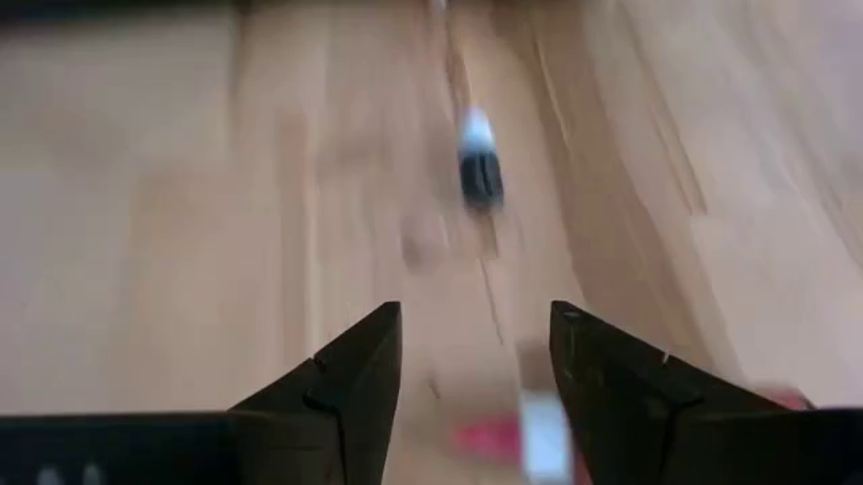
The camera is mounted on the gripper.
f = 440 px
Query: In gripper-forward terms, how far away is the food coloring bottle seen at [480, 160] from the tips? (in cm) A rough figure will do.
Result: 10 cm.
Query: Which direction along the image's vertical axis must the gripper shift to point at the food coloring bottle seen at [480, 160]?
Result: Up.
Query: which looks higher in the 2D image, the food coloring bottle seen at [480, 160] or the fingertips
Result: The food coloring bottle seen at [480, 160].
